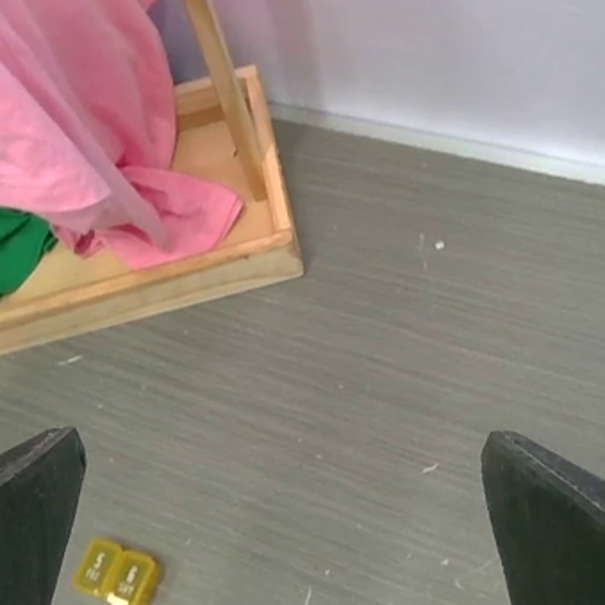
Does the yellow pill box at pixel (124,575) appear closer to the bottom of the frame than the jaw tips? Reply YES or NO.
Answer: YES.
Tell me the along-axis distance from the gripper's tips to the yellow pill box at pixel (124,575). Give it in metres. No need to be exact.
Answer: I'd say 0.13 metres.
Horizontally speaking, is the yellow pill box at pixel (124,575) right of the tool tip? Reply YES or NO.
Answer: NO
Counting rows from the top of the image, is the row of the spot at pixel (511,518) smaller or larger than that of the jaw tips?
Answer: The row number is larger for the spot at pixel (511,518).
